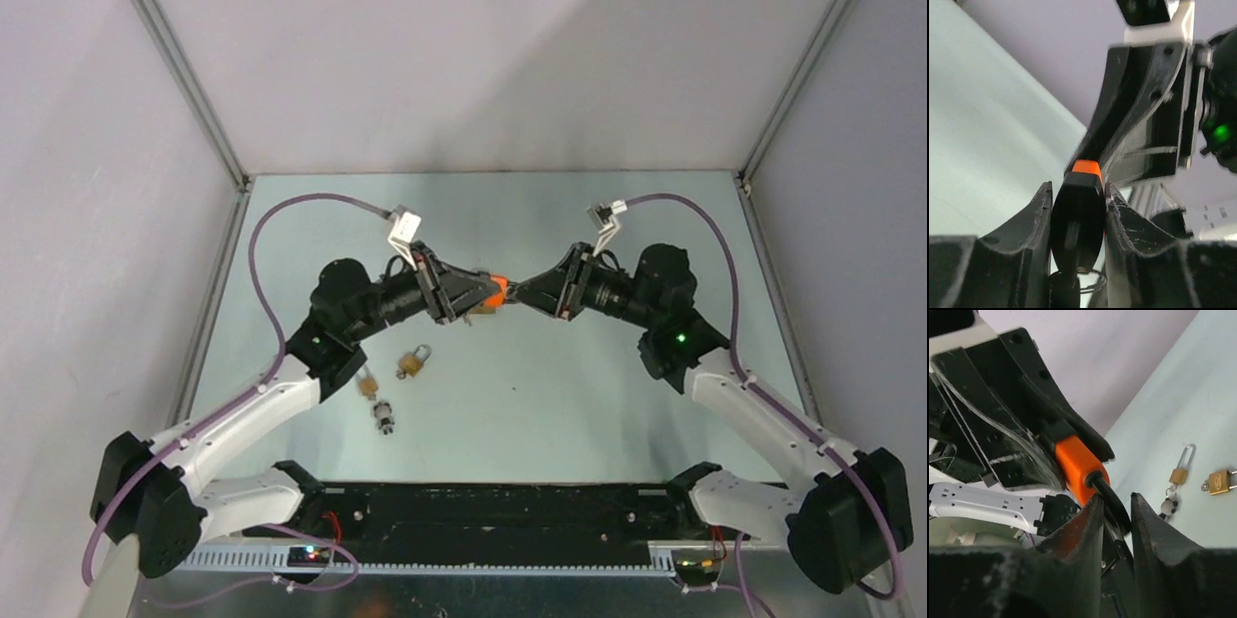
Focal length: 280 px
Fingertips to the black curved bar near <1116, 509>: how far? (in cm) Leave out the unit.
Answer:
1.7
